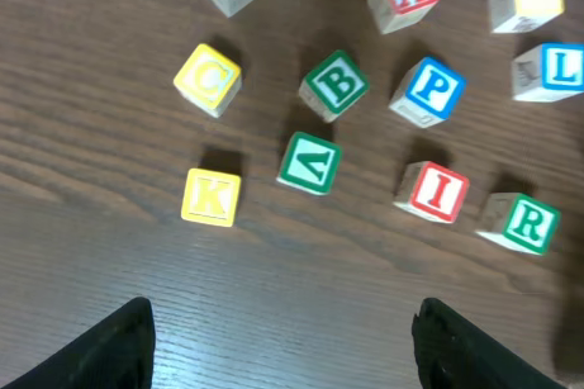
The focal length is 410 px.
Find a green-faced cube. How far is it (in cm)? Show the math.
Pixel: (311, 161)
Edges: (302, 189), (319, 138)
Apparent size = sqrt((319 - 302)^2 + (189 - 138)^2) = 54 px
Physical size ≈ 3.2 cm
Depth = focal length * physical size / apparent size = 410 * 3.2 / 54 = 24.3 cm
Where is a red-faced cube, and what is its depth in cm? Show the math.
Pixel: (432, 190)
Edges: (421, 216), (442, 168)
Apparent size = sqrt((442 - 421)^2 + (216 - 168)^2) = 52 px
Physical size ≈ 3.1 cm
Depth = focal length * physical size / apparent size = 410 * 3.1 / 52 = 24.4 cm
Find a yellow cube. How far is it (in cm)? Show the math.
Pixel: (209, 76)
Edges: (185, 63), (233, 96)
Apparent size = sqrt((233 - 185)^2 + (96 - 63)^2) = 58 px
Physical size ≈ 3.4 cm
Depth = focal length * physical size / apparent size = 410 * 3.4 / 58 = 24.0 cm
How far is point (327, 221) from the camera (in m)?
0.27
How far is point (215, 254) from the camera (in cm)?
26.6
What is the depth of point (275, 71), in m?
0.28
